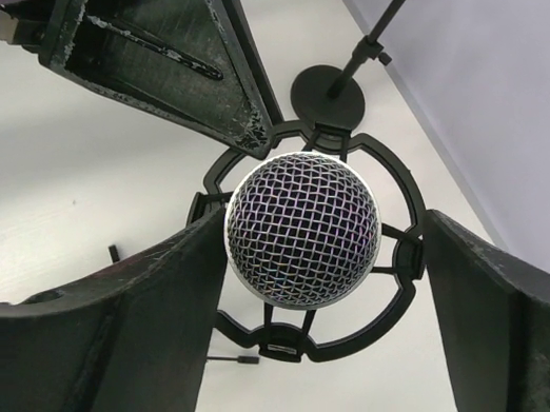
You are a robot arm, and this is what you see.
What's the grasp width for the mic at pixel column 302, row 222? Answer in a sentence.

To grasp the mic at pixel column 302, row 222, the gripper must open about 5.0 cm.

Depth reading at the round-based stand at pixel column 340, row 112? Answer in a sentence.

The z-distance from the camera to the round-based stand at pixel column 340, row 112 is 59.9 cm.

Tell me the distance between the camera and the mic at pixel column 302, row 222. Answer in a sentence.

Measured from the camera, the mic at pixel column 302, row 222 is 12.5 cm away.

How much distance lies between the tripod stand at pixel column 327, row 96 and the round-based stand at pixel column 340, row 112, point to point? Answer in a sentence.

The segment joining the tripod stand at pixel column 327, row 96 and the round-based stand at pixel column 340, row 112 has a length of 3.0 cm.

